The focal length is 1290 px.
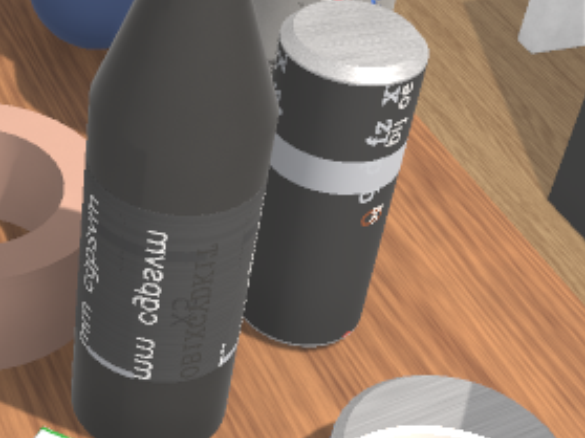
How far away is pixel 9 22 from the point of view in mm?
686

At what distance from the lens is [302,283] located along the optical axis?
50.2 centimetres

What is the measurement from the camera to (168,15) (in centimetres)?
37.2

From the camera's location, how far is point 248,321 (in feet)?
1.732

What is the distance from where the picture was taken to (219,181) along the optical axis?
39.5 centimetres

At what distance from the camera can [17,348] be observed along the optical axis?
0.489 m
